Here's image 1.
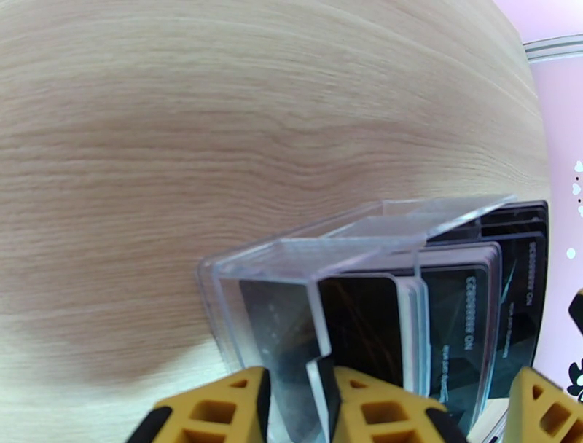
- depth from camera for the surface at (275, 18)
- 11.1cm from the camera.
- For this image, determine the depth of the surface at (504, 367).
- Looks like 9.7cm.
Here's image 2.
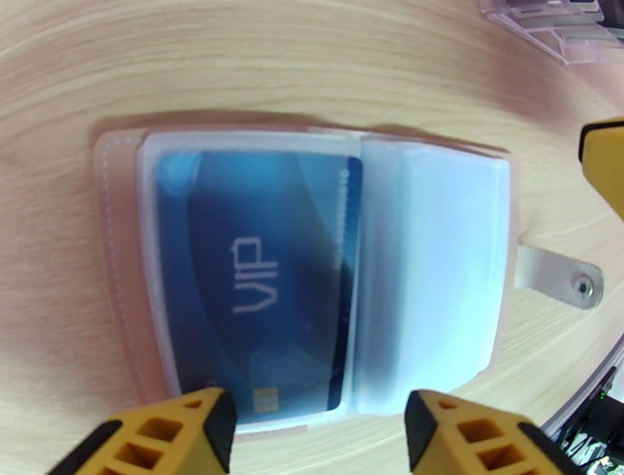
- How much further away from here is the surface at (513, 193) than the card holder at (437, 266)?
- 2.6cm.
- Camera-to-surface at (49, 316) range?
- 7.4cm or so.
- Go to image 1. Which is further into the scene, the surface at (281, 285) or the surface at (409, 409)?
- Probably the surface at (281, 285).
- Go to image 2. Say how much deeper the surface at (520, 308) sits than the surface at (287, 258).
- Looks like 6.0cm.
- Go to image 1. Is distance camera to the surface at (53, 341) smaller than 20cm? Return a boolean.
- true
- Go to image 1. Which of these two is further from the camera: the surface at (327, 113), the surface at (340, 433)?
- That's the surface at (327, 113).
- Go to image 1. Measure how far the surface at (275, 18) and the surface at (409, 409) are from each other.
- Close to 15.1cm.
